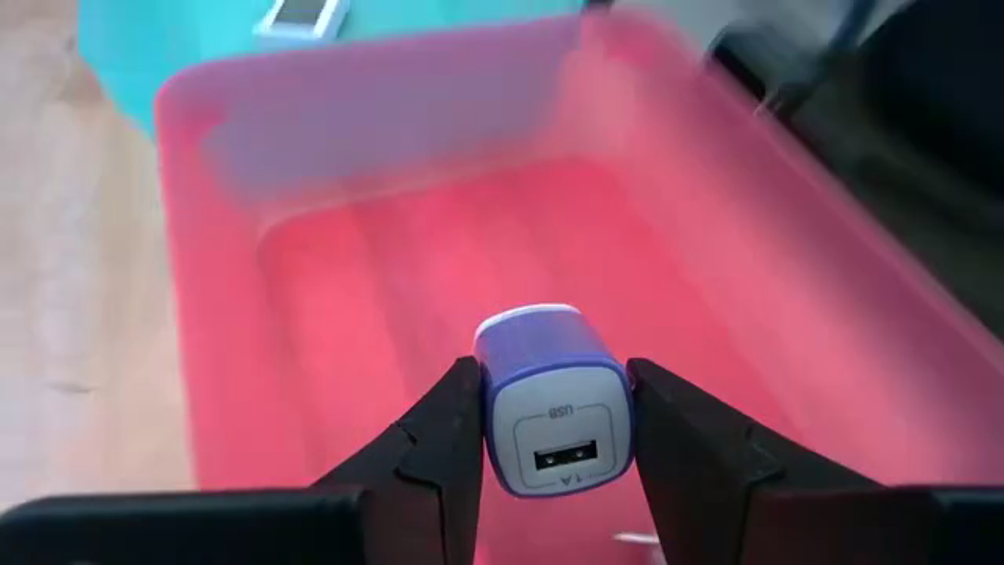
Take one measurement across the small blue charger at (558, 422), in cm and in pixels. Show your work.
Actual span ≈ 4.0 cm
Edge pixels: (546, 305), (567, 495)
Span in pixels = √((567 - 546)² + (495 - 305)²) = 191 px
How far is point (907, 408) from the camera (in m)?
0.148
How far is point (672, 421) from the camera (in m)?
0.080
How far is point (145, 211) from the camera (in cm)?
21.1
